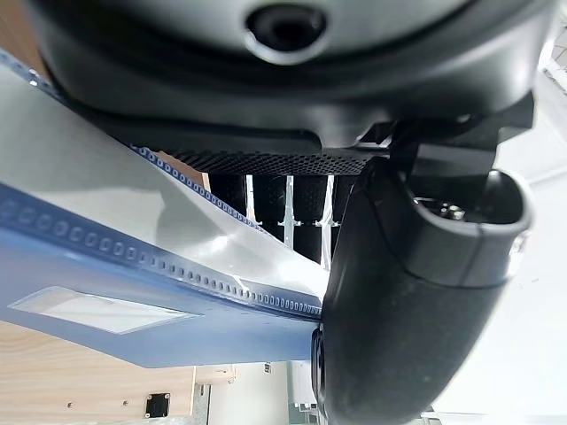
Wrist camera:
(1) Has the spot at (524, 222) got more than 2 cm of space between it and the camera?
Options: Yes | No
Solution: Yes
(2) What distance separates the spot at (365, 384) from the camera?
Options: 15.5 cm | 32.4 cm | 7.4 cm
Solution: 7.4 cm
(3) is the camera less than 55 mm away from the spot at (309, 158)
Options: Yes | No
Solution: No
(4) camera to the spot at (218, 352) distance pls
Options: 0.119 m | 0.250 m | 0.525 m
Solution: 0.119 m
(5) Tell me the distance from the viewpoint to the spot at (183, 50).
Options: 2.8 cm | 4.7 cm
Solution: 4.7 cm
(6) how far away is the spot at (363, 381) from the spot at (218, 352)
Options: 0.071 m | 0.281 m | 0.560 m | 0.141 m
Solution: 0.071 m
